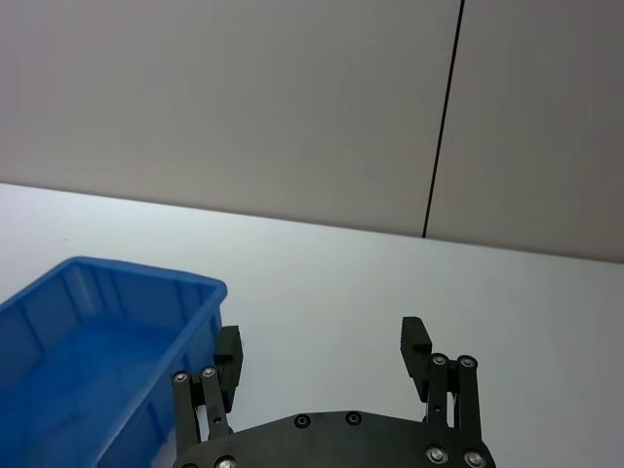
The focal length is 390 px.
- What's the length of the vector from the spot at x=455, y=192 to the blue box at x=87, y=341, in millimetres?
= 469
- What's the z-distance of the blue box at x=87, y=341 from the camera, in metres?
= 0.376
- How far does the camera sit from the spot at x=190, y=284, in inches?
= 13.9
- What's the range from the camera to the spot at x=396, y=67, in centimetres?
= 45.8
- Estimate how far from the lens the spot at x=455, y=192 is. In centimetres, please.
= 51.7
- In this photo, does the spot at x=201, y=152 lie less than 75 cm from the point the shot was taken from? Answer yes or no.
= yes
